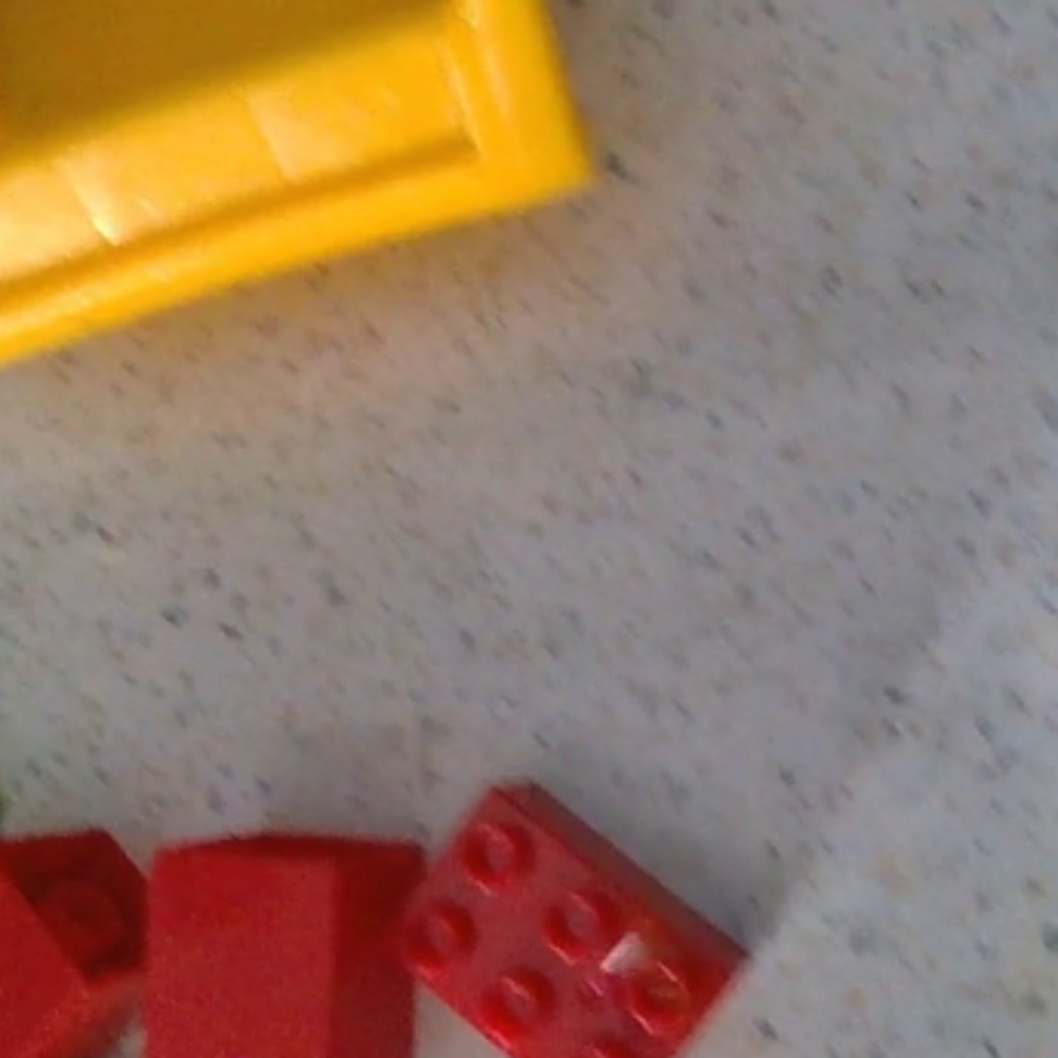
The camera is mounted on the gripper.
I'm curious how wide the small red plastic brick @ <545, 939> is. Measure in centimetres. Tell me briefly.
My estimate is 4.5 cm.
